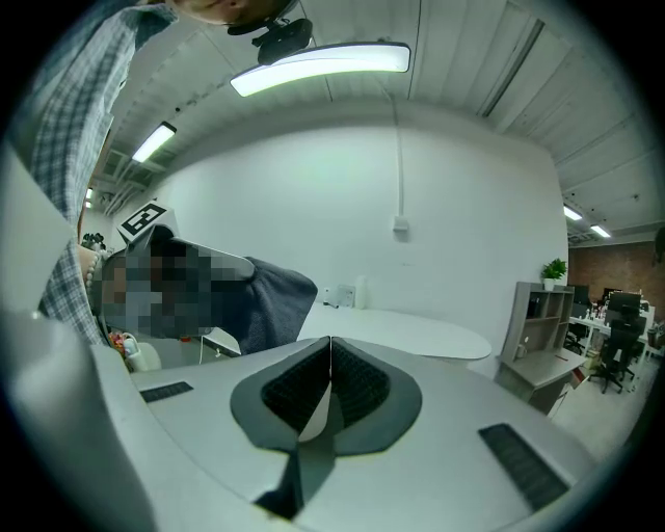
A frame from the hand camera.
Compare the depth of the tabletop near (416, 334) and the surface at (246, 159); which is closer to the camera?
Options: the surface at (246, 159) | the tabletop near (416, 334)
Answer: the tabletop near (416, 334)
Give an estimate of the distance between the tabletop near (416, 334) and the surface at (423, 240).
Options: 372.8 cm | 111.8 cm | 61.2 cm | 204.2 cm
Answer: 61.2 cm
Find the distance between the surface at (393, 228) and the camera.
Options: 166.0 cm | 99.6 cm | 59.8 cm | 35.9 cm
Answer: 99.6 cm
Please tell me the depth of the surface at (423, 240) as seen from the camera.
Options: 193.2 cm | 23.1 cm | 95.2 cm | 46.9 cm
Answer: 95.2 cm
How far from the surface at (351, 191) is the surface at (393, 228)?
Options: 76.6 cm | 39.1 cm | 150.2 cm
Answer: 39.1 cm
So how far away from us is the surface at (351, 191) in this picture?
Options: 209.3 cm | 53.7 cm | 106.0 cm
Answer: 106.0 cm
